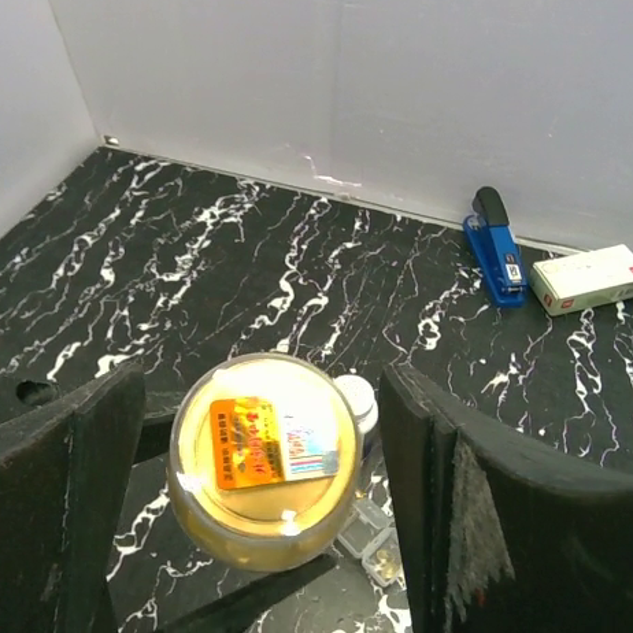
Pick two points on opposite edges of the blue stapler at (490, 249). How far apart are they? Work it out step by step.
Real span ≈ 4.9 cm
Endpoints: (476, 255), (514, 242)
Span in the image = √((514 - 476)² + (255 - 242)²) = 40 px
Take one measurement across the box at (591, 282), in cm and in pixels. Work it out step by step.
Real span ≈ 6.0 cm
Endpoints: (584, 252), (596, 304)
Span in the image = √((596 - 584)² + (304 - 252)²) = 53 px
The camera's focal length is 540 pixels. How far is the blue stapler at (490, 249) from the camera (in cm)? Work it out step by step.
Depth = focal length · real span / span in the image = 540 · 4.9 / 40 = 66.2 cm
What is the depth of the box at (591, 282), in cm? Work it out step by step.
Depth = focal length · real span / span in the image = 540 · 6.0 / 53 = 61.1 cm
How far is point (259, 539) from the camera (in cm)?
10.5
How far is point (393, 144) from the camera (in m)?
0.685
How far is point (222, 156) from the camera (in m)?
0.793
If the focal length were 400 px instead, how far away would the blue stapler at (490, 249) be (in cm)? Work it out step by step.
Depth = focal length · real span / span in the image = 400 · 4.9 / 40 = 49.0 cm
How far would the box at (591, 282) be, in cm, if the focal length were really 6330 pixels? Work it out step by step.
Depth = focal length · real span / span in the image = 6330 · 6.0 / 53 = 716.6 cm
